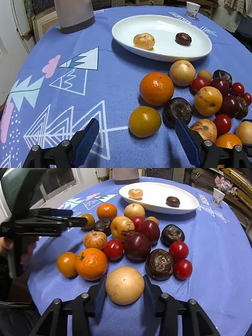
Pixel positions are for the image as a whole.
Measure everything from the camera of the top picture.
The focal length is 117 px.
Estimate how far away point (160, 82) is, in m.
0.146
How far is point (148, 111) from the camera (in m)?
0.130
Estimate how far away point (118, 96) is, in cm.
17.9
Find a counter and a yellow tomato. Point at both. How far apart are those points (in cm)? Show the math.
Counter: at (118, 161), depth ~ 11.9 cm
Yellow tomato: at (145, 121), depth ~ 12.3 cm
Offset in the image plane ~ 6.1 cm
Depth offset = 12.3 - 11.9 = 0.4 cm
Total distance = sqrt(offset in the image plane**2 + depth offset**2) = sqrt(6.1**2 + 0.4**2) = 6.1 cm
